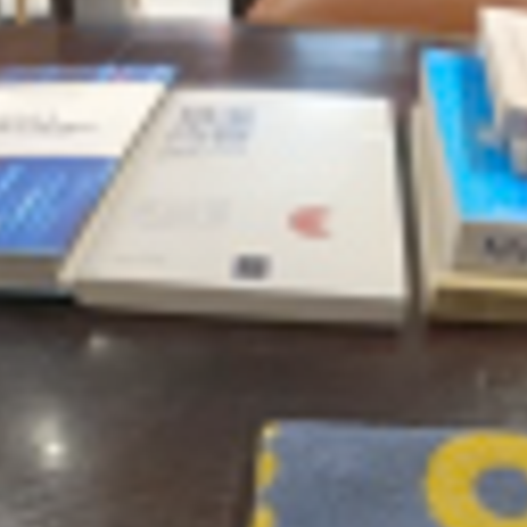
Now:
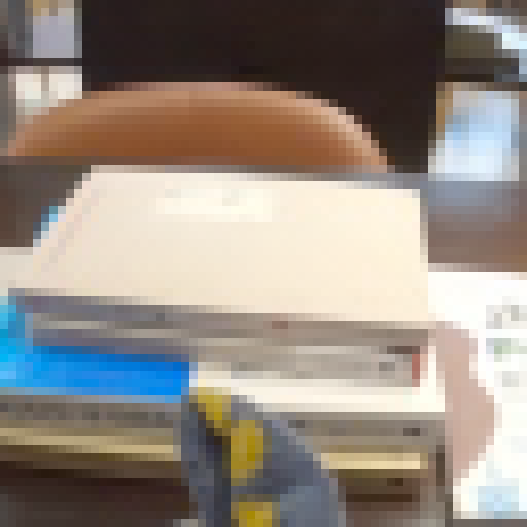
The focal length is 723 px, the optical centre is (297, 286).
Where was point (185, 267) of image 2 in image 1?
out of view
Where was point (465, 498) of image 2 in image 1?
out of view
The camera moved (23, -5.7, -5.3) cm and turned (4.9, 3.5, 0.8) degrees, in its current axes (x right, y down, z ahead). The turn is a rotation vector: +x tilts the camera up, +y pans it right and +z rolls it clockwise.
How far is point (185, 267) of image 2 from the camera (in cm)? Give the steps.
In image 1: out of view, so can't triangulate
Estimated depth ≈ 39.6 cm
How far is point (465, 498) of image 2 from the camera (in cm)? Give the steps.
In image 1: out of view, so can't triangulate
Estimated depth ≈ 35.8 cm
